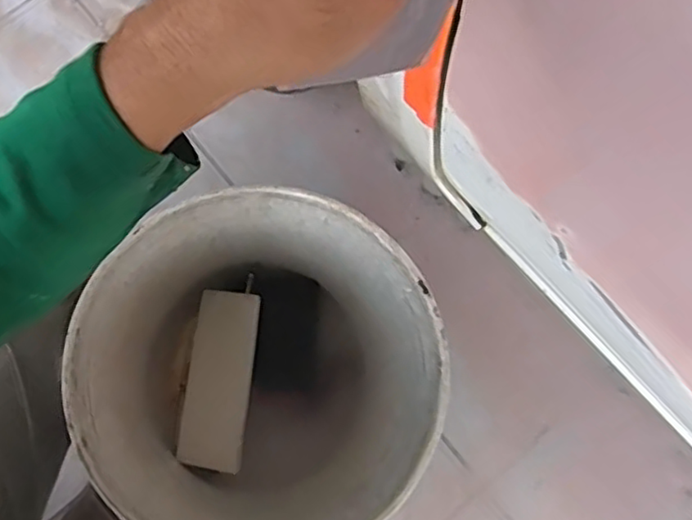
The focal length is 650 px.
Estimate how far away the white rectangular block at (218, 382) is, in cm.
72.9
